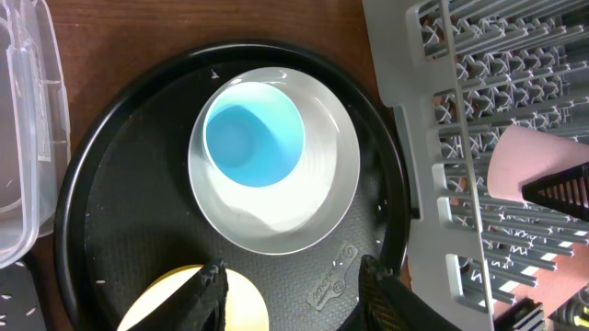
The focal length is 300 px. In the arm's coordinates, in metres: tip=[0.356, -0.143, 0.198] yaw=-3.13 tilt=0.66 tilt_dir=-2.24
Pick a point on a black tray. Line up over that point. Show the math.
Black tray: pixel (133, 230)
Where the gripper would land: (199, 210)
Offset right in the image ≈ -0.052 m
Offset up in the image ≈ -0.016 m
Image right, in the arm's axes = (cos(yaw), sin(yaw)) = (cos(-3.13), sin(-3.13)) = (-1.000, -0.012)
Image up, in the arm's axes = (-sin(yaw), cos(yaw)) = (0.012, -1.000)
Move = offset right * image right + offset up * image up = -0.052 * (-1.000, -0.012) + (-0.016) * (0.012, -1.000) = (0.052, 0.017) m
Goal = tip + move = (0.356, -0.143) + (0.052, 0.017) = (0.408, -0.126) m
Distance to move = sqrt(0.052^2 + 0.017^2) = 0.055 m
Lined up already (within 0.02 m)? 0.055 >= 0.02, so no
